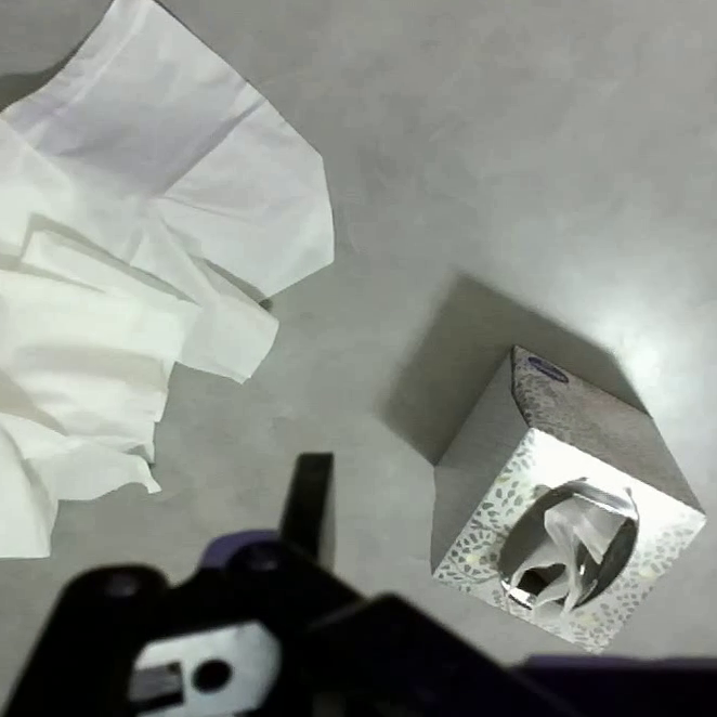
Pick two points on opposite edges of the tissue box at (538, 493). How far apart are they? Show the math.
Real span ≈ 16.2 cm
Endpoints: (449, 447), (671, 564)
Span in the image = √((671 - 449)² + (564 - 447)²) = 251 px
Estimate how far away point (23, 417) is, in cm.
47.5
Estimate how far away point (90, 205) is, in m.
0.476
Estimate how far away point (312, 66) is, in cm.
47.5
